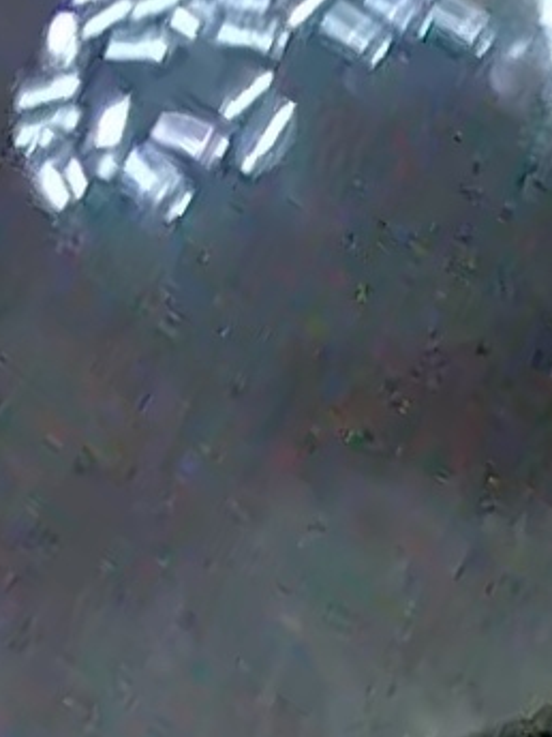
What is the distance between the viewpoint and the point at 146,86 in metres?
0.511

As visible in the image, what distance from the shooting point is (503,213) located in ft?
1.512

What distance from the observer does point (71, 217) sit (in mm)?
505

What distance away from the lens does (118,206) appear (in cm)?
49.7

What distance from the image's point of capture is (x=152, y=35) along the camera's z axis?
52.6 centimetres

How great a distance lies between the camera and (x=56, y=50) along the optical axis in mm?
525

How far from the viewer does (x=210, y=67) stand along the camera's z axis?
50.9cm

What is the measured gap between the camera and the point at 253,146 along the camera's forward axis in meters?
0.493

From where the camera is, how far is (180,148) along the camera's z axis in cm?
50.0
